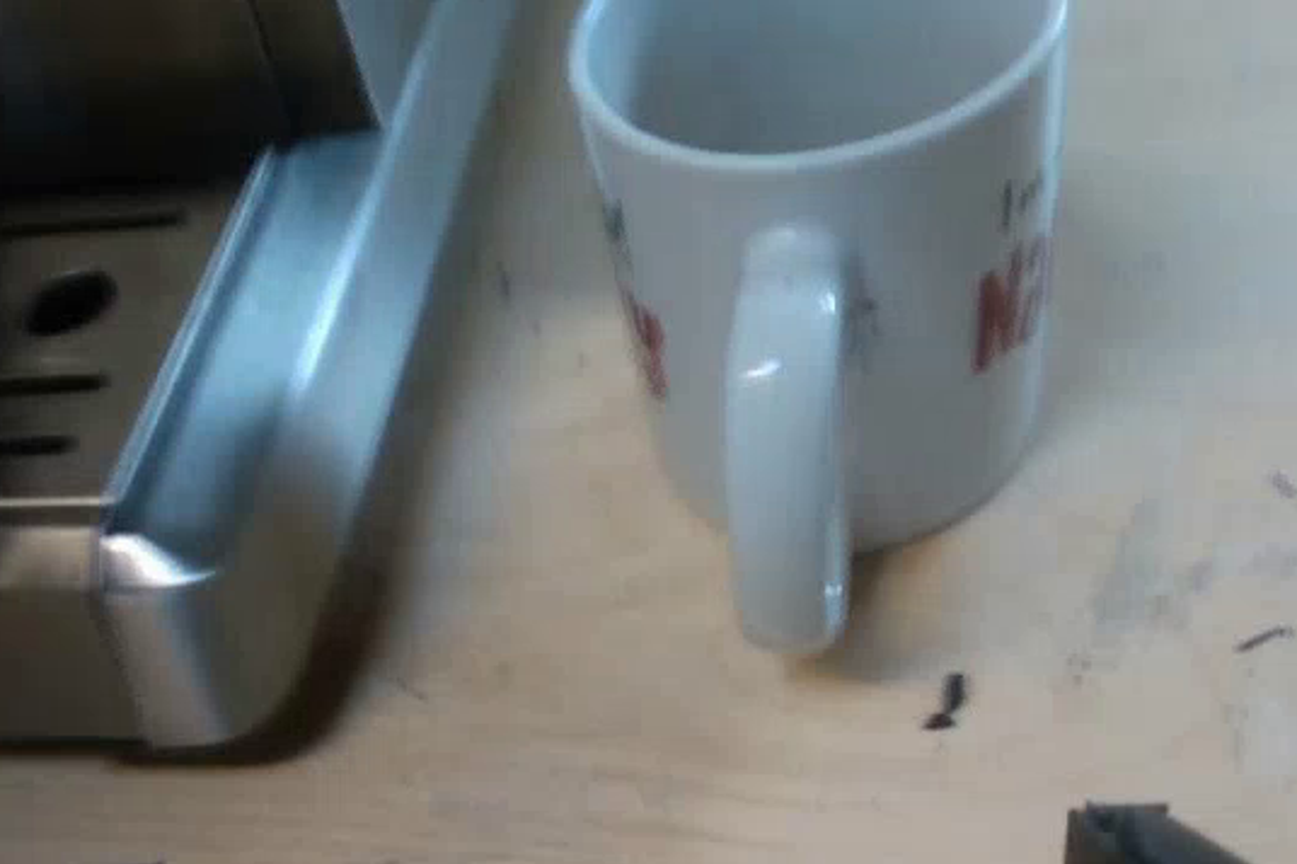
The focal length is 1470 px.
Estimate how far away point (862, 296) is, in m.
0.240
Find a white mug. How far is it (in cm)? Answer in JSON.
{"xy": [831, 170], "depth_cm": 22.4}
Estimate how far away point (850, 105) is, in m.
0.289
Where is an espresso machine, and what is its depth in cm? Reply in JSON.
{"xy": [114, 243], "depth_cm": 30.8}
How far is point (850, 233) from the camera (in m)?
0.231
